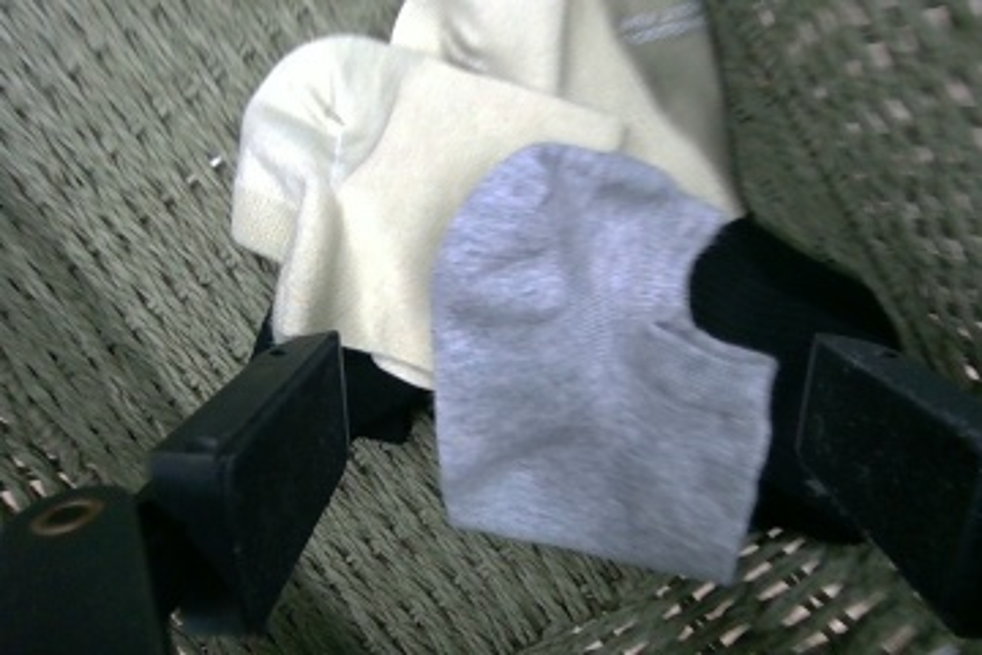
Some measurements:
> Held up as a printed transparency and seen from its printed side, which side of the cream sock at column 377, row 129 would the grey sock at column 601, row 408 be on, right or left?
right
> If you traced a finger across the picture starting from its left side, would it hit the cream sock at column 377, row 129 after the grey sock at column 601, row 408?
no
